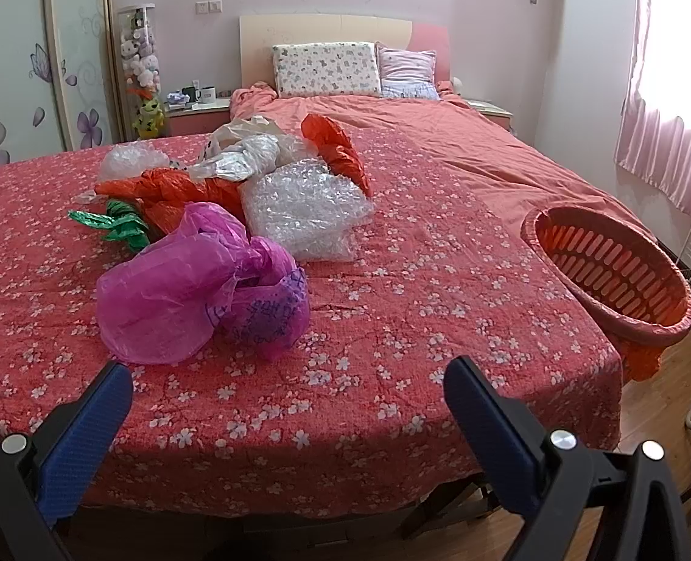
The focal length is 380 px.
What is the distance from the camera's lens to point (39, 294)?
0.243m

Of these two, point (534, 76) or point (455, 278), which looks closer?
point (455, 278)

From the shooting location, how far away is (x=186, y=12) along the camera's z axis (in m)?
1.810

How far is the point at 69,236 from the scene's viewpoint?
0.318 metres

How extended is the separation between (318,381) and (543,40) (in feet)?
11.591

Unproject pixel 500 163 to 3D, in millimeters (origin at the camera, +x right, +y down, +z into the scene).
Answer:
(619, -438, 1333)

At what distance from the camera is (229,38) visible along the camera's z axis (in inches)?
78.81

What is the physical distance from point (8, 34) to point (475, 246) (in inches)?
67.31

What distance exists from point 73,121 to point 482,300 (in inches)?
80.69

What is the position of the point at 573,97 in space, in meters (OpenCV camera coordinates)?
(1.934, -1.422, 2.390)

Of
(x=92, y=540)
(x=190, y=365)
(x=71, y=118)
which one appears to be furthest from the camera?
(x=71, y=118)

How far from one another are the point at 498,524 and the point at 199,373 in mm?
938

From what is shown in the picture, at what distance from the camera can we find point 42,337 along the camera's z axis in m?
0.208

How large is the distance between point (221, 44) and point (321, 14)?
0.690 m

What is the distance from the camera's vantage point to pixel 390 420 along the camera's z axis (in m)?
0.182

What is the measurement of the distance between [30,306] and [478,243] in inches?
15.66

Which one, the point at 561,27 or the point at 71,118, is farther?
the point at 561,27

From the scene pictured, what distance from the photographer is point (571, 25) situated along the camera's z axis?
7.041 ft

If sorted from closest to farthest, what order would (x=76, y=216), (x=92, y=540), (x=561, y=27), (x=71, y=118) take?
(x=76, y=216) < (x=92, y=540) < (x=71, y=118) < (x=561, y=27)

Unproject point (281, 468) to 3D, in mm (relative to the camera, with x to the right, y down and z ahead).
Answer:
(-30, 96, 173)

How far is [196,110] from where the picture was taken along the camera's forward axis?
1.919 meters

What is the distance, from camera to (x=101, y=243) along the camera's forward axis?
310 millimetres

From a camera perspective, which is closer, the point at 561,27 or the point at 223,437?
the point at 223,437
